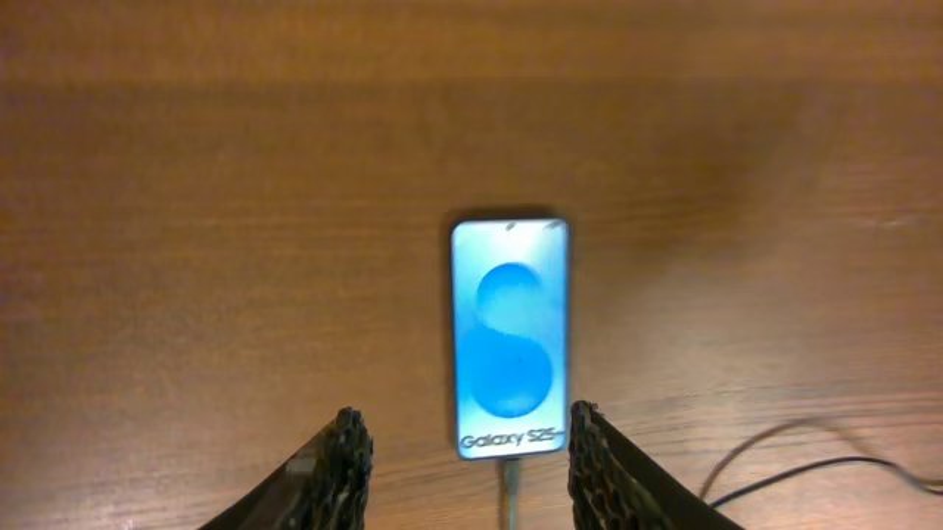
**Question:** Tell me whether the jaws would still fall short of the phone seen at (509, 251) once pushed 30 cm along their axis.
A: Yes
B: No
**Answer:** B

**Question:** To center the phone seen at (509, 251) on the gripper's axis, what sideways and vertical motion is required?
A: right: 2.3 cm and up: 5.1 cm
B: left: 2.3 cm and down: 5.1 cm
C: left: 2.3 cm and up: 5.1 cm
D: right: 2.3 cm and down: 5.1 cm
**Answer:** D

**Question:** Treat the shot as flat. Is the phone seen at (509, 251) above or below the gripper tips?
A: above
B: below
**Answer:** A

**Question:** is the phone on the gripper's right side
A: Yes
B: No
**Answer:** A

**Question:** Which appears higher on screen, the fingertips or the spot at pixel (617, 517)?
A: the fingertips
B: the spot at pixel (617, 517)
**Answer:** A

